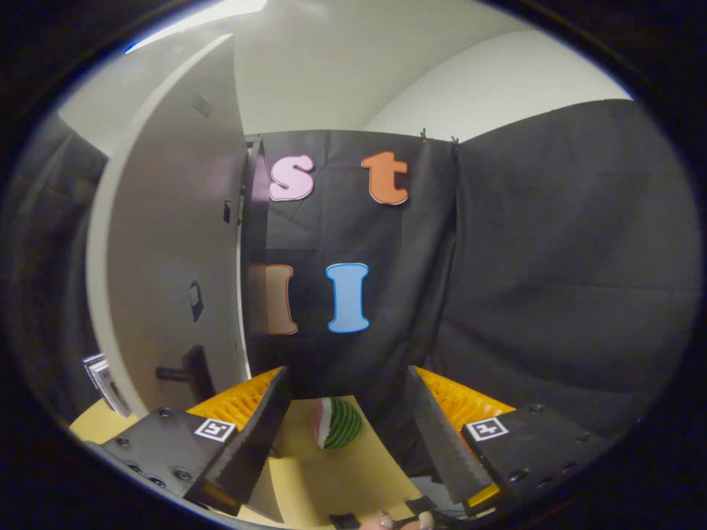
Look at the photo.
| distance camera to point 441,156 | 90.8 cm. |
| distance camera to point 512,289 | 62.5 cm. |
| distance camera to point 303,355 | 93.3 cm. |
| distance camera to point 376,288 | 94.1 cm. |
